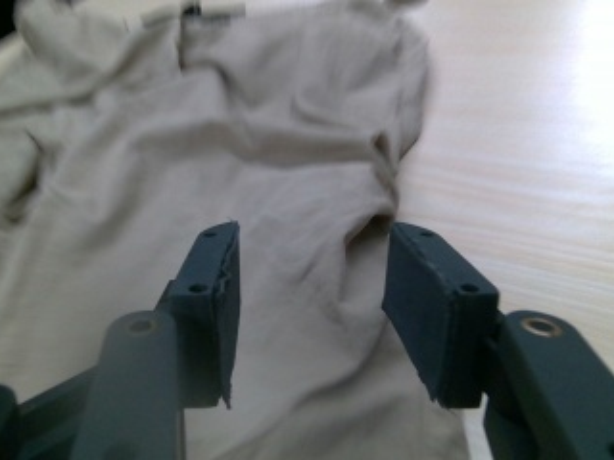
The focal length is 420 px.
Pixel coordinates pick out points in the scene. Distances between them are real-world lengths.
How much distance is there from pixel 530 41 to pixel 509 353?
1.156ft

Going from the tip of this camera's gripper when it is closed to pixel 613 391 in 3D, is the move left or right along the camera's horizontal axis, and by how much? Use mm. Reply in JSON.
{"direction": "right", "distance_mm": 39}

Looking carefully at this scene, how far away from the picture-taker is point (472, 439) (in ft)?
0.54

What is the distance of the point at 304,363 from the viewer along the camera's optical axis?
0.19 meters

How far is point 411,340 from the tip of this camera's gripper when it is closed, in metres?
0.03

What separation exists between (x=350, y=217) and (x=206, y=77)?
203mm

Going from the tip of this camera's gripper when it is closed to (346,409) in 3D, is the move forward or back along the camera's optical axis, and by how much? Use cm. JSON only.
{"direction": "forward", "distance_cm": 6.5}

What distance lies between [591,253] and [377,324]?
110 millimetres

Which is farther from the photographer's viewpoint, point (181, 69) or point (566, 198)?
point (181, 69)

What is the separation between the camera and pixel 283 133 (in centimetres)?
29.4

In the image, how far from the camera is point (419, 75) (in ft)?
1.09

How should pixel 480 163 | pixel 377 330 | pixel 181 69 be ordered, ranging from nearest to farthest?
pixel 377 330 < pixel 480 163 < pixel 181 69

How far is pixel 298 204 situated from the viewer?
0.26m

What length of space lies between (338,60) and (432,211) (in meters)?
0.17

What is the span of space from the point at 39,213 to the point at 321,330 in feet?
0.74

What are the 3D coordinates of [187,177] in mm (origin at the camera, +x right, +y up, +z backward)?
(-85, 37, -289)

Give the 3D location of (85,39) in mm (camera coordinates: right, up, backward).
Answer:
(-229, 197, -412)

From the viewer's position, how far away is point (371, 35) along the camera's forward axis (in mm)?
358

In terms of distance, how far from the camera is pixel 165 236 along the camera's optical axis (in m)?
0.26

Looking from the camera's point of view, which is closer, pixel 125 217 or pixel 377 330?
pixel 377 330

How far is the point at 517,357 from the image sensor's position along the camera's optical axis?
6.5cm

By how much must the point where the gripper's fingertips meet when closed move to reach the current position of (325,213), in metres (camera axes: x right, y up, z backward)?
(0.010, 0.018, -0.138)

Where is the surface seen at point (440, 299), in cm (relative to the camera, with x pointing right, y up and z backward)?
(2.4, -1.3, -7.8)

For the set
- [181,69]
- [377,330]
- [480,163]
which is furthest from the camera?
[181,69]

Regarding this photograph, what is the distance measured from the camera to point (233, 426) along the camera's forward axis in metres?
0.18
